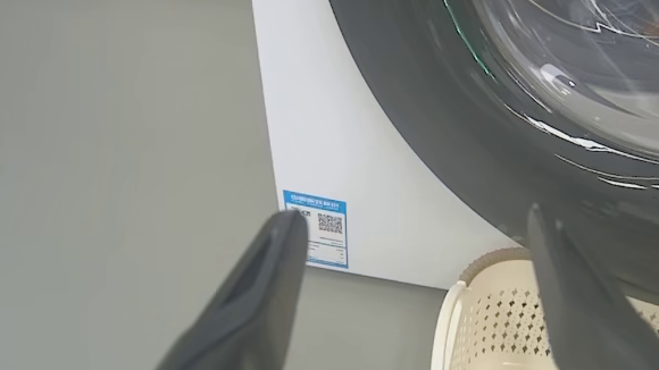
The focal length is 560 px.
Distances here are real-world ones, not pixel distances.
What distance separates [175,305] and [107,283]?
0.262 ft

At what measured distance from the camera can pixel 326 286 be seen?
616mm

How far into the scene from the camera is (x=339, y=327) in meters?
0.580

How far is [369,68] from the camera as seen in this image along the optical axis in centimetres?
42.9

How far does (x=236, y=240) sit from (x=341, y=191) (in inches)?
6.27

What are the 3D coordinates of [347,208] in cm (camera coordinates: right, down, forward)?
(1.8, 2.3, 56.8)

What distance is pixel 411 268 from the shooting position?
601mm

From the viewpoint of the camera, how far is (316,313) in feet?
1.942

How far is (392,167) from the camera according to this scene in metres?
0.520

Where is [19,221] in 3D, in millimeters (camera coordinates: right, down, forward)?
(-337, 37, 683)

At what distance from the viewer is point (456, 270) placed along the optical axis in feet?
1.913

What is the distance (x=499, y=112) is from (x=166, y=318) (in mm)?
379

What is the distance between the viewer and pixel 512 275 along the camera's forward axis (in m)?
0.508

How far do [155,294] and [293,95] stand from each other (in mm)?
259

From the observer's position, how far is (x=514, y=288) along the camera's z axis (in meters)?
0.519

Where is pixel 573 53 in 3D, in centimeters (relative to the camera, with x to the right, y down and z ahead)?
(18.7, -10.1, 40.2)

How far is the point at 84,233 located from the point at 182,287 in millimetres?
140
